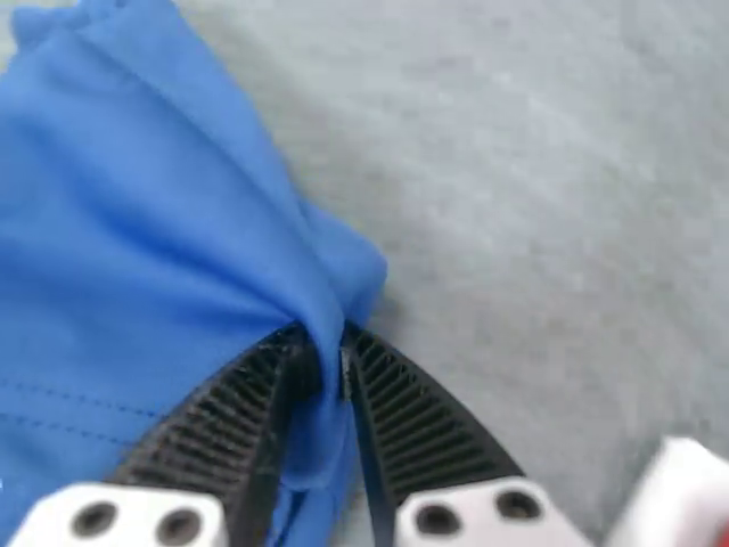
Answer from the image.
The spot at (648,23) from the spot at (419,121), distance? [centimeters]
7.9 centimeters
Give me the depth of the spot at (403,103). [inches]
6.4 inches
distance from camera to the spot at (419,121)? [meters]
0.162 meters
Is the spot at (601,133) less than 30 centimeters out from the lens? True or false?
True
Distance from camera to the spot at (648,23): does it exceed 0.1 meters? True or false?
True
